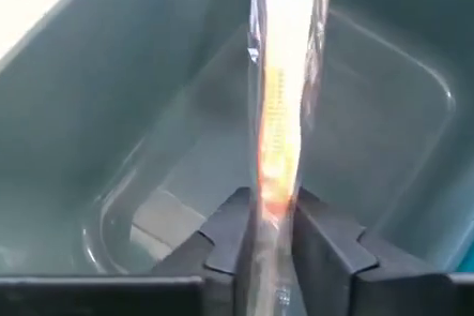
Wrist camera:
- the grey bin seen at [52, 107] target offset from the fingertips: Left by 77 mm, up by 23 mm, forward by 23 mm.
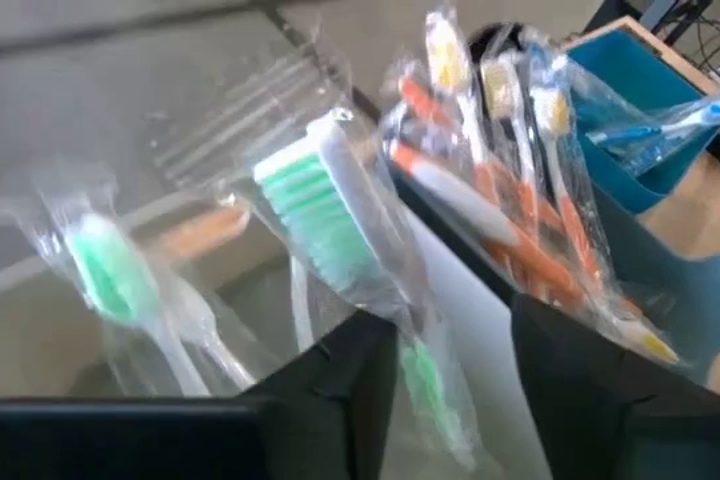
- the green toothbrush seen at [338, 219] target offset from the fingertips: Left by 28 mm, up by 27 mm, back by 1 mm.
